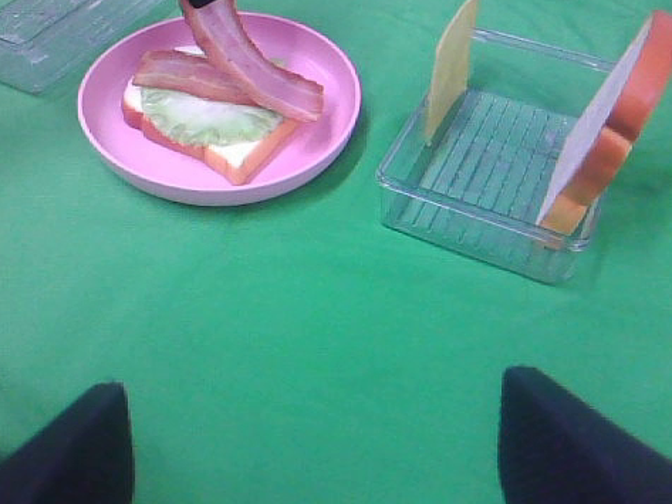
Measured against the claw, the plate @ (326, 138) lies right.
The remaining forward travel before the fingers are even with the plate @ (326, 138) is 16.1 inches.
